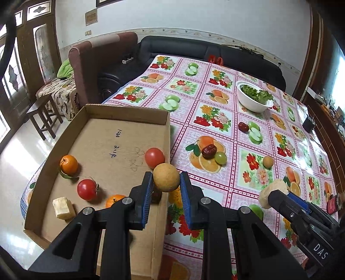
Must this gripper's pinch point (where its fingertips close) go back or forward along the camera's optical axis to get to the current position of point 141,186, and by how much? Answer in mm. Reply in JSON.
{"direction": "back", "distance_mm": 32}

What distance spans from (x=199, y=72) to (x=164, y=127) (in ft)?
1.079

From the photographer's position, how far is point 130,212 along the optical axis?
7.3 centimetres

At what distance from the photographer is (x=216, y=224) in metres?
0.057

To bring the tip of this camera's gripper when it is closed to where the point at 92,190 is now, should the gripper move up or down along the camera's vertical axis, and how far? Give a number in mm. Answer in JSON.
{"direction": "down", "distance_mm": 33}

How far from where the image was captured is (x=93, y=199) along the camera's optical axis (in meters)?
0.167

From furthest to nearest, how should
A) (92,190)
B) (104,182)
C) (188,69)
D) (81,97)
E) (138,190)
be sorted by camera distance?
1. (81,97)
2. (188,69)
3. (104,182)
4. (92,190)
5. (138,190)

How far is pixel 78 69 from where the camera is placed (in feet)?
2.971

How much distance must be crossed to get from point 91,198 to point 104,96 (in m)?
1.414

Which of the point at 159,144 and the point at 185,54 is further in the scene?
the point at 185,54

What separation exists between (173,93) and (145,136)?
0.194m

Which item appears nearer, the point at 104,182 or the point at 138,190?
the point at 138,190

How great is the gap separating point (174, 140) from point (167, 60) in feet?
1.342

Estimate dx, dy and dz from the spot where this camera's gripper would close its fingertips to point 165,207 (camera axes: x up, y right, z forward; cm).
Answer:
(-4.4, 0.0, 1.5)

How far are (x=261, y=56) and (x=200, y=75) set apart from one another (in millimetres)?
1371

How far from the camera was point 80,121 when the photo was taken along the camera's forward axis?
259mm

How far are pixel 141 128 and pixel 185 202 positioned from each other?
0.705 feet

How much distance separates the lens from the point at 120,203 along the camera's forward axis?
76 mm

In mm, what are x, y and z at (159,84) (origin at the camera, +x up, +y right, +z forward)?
(192, -23, 421)

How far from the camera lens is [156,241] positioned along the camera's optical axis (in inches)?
5.23

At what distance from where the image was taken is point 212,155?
0.238 m

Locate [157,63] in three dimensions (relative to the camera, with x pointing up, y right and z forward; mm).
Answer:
(332, -36, 497)

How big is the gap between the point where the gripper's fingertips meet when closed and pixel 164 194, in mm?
52

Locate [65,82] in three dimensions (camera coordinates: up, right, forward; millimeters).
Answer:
(898, -1541, 1444)

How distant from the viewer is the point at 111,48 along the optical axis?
1.092 meters

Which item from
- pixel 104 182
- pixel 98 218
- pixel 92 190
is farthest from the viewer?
pixel 104 182

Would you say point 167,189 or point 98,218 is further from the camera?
point 167,189
